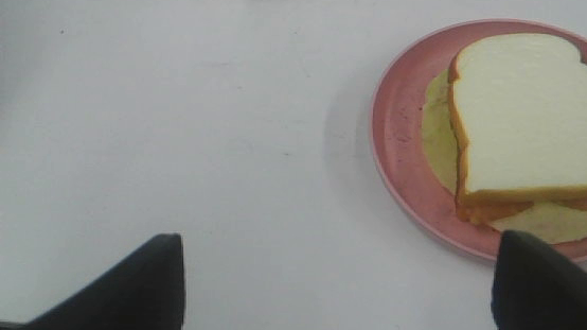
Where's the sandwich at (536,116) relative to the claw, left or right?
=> Right!
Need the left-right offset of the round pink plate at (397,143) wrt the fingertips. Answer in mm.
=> 50 mm right to line up with the round pink plate at (397,143).
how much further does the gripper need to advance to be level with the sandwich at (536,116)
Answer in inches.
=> Still 9.0 in.
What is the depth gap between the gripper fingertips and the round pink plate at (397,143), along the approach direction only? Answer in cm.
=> The round pink plate at (397,143) is 26.4 cm ahead.
